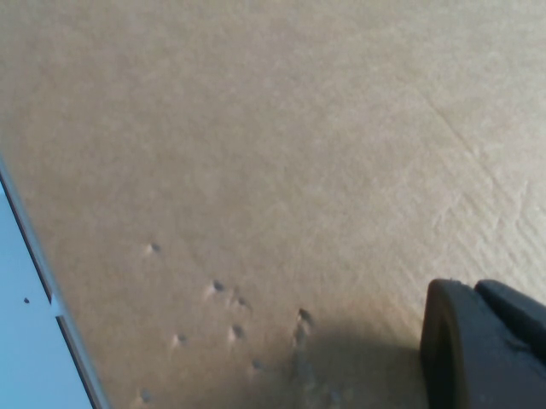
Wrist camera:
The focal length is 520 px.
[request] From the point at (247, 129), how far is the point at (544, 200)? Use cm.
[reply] 26.7cm
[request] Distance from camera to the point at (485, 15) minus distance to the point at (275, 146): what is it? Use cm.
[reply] 10.1cm
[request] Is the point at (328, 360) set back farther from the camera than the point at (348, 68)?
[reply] No
